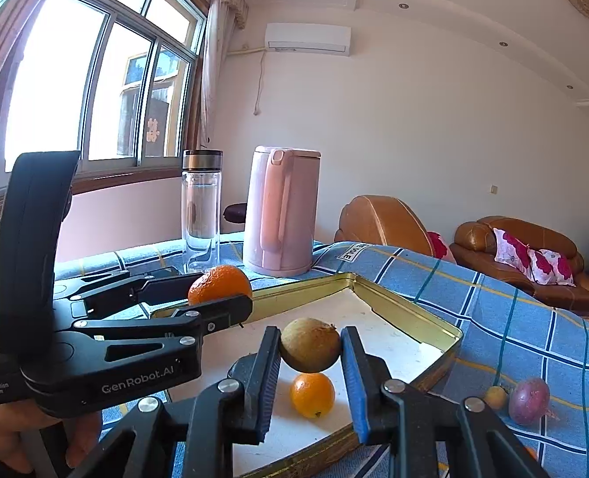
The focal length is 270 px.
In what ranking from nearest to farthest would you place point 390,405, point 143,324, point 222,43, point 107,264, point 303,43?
point 390,405
point 143,324
point 107,264
point 222,43
point 303,43

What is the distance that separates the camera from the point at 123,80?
1240 millimetres

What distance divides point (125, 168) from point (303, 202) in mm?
1443

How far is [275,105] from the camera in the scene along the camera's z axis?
234.0cm

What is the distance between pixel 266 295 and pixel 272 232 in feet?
0.39

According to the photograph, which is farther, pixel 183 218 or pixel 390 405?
pixel 183 218

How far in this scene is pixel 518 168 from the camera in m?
2.13

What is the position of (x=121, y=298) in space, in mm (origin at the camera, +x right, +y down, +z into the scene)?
(-121, 38, 155)

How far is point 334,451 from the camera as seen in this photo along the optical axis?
0.14 metres

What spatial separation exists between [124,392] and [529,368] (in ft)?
1.34

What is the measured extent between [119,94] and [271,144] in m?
1.49

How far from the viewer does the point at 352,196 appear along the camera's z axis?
2484 millimetres

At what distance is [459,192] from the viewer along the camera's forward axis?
2316mm

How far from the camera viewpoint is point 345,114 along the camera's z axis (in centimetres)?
229.4

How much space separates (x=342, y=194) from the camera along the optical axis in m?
2.49

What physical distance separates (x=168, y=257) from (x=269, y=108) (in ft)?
7.50

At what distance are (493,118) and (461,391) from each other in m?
3.03

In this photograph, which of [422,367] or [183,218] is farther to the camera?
[183,218]

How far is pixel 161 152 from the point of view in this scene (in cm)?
194.5

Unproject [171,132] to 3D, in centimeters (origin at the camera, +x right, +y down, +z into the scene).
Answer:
(-104.6, -91.8, 199.6)

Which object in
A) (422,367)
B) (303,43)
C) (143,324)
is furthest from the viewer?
(303,43)

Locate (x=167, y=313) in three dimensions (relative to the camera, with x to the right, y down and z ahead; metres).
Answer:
(-0.119, 0.066, 0.224)

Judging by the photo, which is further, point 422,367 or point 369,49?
point 369,49
